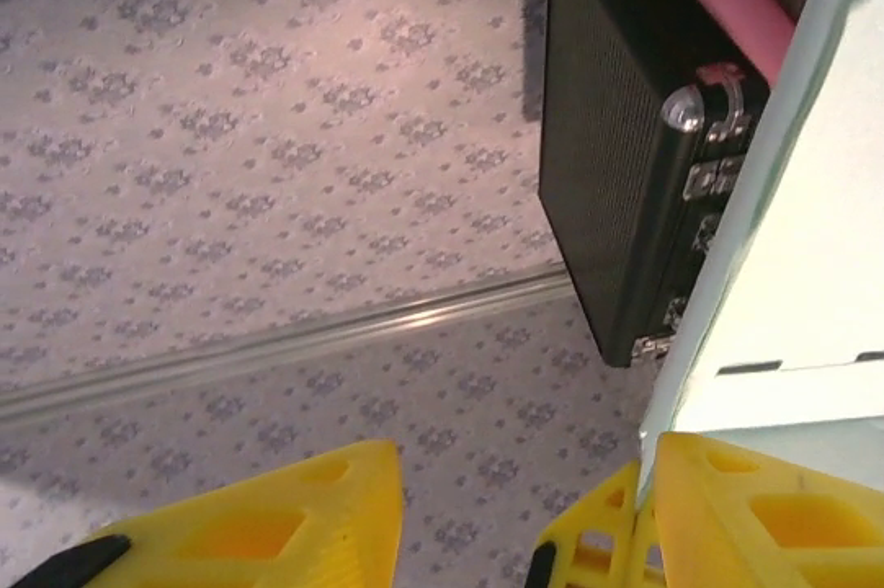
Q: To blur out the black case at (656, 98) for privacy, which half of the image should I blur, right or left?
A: Right.
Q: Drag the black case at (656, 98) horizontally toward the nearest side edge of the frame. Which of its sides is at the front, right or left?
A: Right.
